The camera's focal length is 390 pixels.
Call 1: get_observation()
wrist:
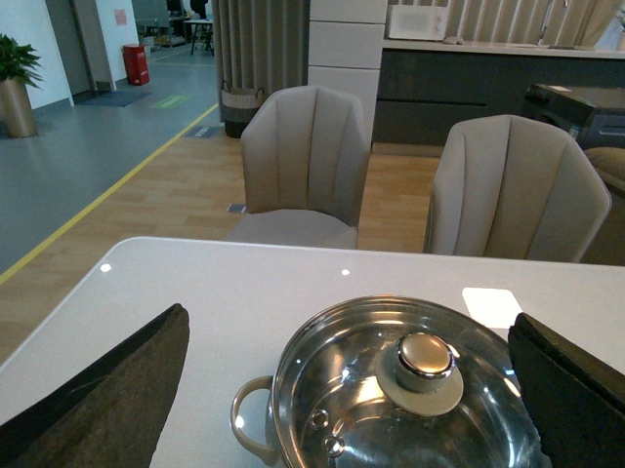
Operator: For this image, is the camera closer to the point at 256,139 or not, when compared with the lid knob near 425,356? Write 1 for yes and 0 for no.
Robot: 0
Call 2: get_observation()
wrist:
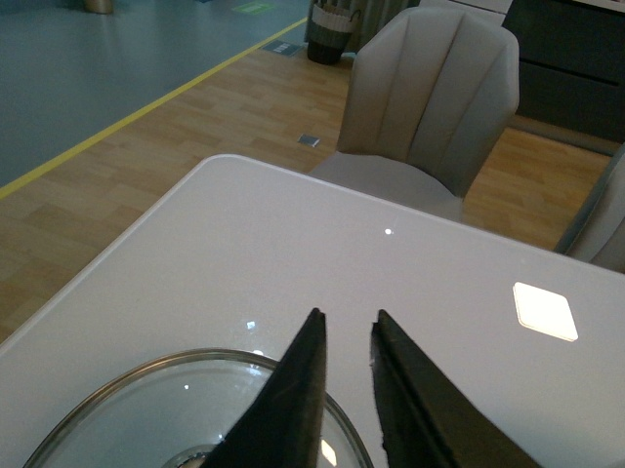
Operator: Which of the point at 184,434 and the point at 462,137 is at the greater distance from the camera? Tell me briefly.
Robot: It would be the point at 462,137.
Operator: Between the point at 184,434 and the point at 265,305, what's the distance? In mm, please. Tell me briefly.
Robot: Around 143mm.
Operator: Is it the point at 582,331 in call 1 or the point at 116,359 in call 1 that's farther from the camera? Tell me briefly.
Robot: I'd go with the point at 582,331 in call 1.
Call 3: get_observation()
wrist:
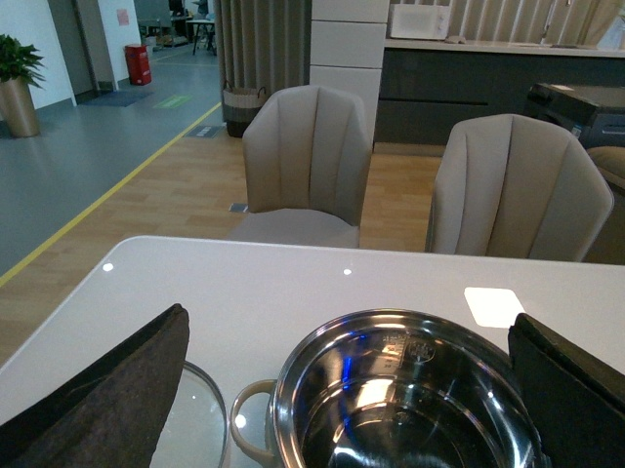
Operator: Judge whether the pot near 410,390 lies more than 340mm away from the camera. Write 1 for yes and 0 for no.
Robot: 1
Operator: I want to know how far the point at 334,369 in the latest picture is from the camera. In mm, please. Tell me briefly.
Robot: 396mm.
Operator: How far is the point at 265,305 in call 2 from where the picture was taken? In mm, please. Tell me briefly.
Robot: Close to 399mm.
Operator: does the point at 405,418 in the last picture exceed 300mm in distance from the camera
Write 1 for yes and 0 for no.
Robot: 1
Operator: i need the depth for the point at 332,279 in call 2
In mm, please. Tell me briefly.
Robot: Close to 447mm.
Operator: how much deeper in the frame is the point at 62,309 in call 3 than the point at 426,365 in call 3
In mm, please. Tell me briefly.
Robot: My estimate is 207mm.
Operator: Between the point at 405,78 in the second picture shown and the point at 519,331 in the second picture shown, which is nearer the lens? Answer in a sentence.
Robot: It looks like the point at 519,331 in the second picture shown is nearer.
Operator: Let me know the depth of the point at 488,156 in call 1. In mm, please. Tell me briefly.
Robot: Maybe 1104mm.
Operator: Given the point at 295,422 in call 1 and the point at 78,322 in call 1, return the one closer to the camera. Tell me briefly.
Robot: Should be the point at 295,422 in call 1.
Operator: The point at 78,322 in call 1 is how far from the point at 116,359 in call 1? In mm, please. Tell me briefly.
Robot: About 620mm apart.
